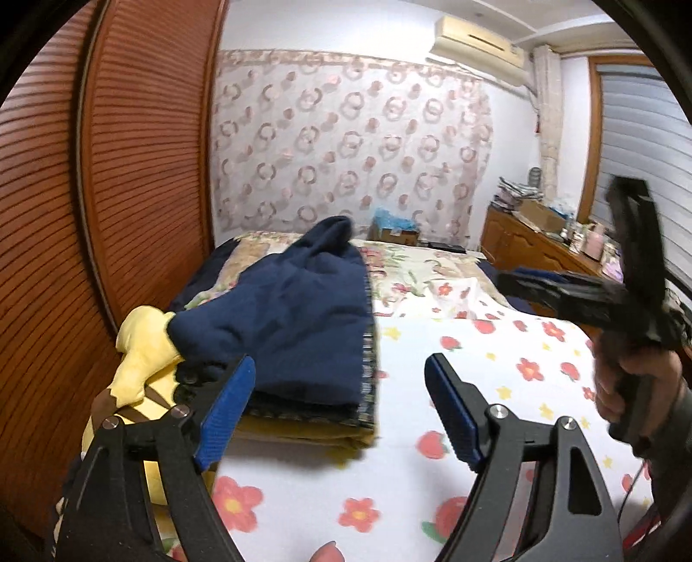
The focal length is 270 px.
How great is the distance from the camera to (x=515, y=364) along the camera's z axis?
331 mm

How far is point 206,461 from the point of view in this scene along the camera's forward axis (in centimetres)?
6.3

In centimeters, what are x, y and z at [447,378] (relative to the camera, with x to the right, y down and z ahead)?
(4.2, 3.4, 9.4)

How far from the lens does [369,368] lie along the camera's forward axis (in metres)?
0.225

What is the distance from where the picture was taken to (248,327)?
214 mm

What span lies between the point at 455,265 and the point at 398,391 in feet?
4.017

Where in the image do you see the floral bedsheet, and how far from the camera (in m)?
(498, 389), 0.289 m

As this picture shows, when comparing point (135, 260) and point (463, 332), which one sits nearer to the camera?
point (463, 332)

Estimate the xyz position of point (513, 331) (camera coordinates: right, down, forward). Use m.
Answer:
(0.312, 0.073, 0.405)

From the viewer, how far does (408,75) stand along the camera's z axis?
1.503 m

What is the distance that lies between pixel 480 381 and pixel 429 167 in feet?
6.536

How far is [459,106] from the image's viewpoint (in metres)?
1.610

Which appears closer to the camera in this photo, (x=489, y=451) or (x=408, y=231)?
(x=489, y=451)

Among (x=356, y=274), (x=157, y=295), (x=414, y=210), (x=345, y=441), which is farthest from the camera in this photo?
(x=414, y=210)

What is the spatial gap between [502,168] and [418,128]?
857 millimetres

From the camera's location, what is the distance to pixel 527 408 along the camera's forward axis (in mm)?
258

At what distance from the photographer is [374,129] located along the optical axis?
5.721ft

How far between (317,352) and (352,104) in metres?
2.027
